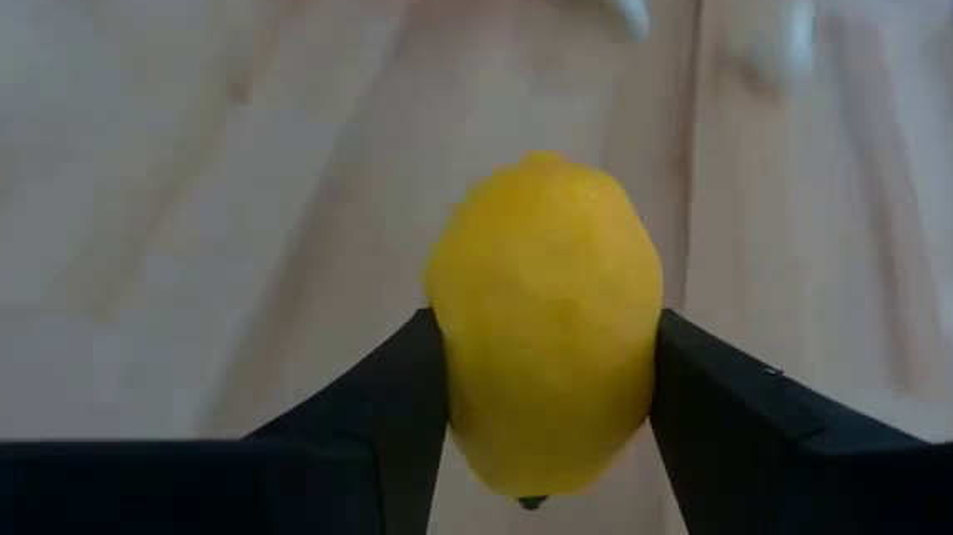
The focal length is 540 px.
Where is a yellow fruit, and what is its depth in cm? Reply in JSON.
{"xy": [543, 271], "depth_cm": 9.0}
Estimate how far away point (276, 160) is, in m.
0.205
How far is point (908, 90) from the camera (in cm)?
24.7
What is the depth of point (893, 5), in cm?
27.8
